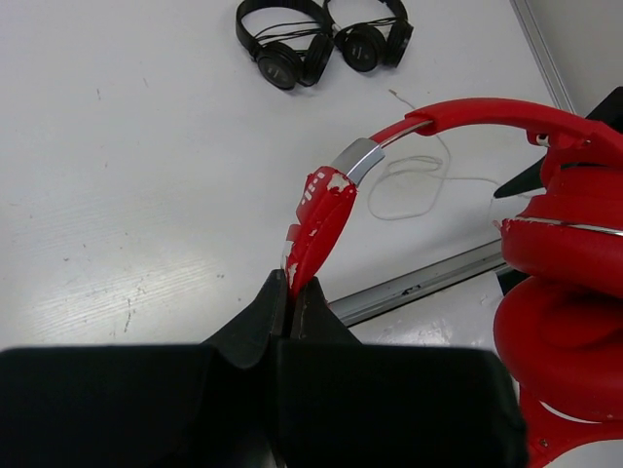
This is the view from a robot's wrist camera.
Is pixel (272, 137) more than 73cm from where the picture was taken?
nope
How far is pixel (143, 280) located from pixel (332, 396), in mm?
509mm
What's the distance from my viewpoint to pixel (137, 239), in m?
0.497m
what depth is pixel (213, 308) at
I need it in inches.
19.9in
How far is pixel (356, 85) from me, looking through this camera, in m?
0.631m
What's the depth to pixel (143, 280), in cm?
48.9cm
